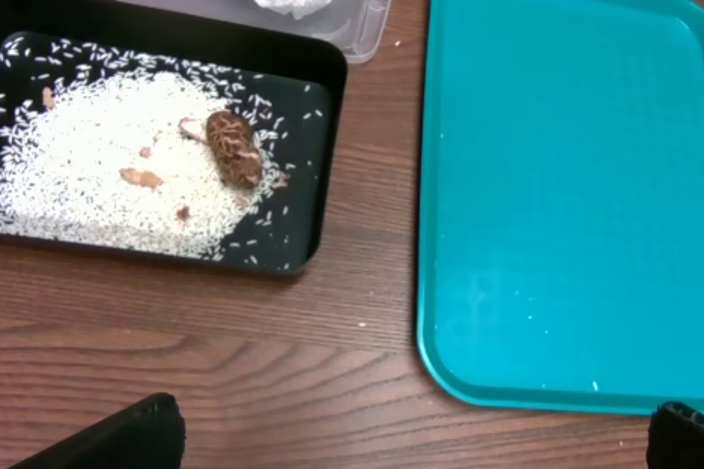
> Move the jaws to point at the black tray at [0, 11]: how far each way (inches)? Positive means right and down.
[-11.8, -2.8]
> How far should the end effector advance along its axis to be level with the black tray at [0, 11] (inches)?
12.5
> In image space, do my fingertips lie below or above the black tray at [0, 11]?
below
